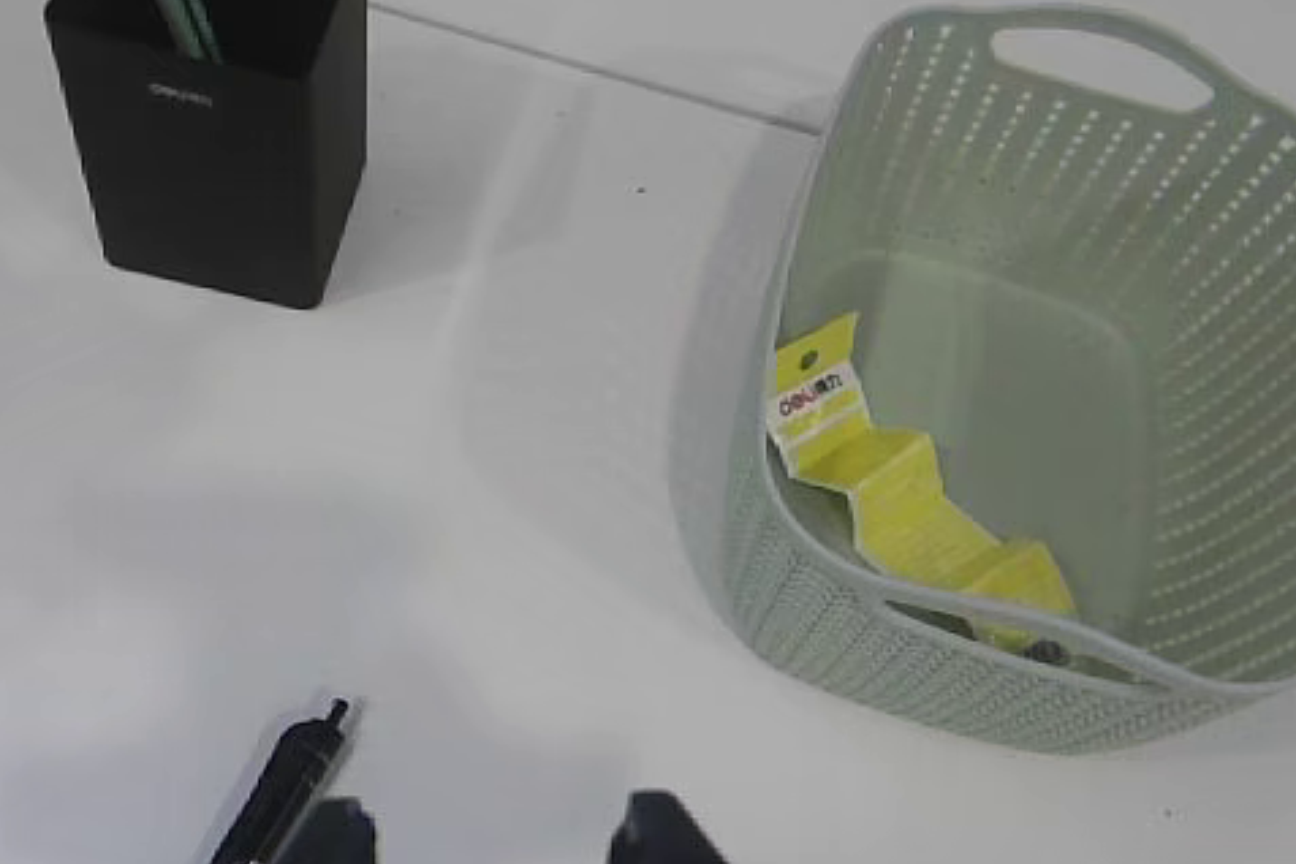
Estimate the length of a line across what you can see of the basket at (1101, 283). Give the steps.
Real span ≈ 21.8 cm
Opposite edges: (1005, 741), (1126, 18)
Span in pixels = sqrt((1126 - 1005)^2 + (741 - 18)^2) = 733 px
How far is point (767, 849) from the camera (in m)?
0.38
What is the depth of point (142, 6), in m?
0.41
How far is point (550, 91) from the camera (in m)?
0.51
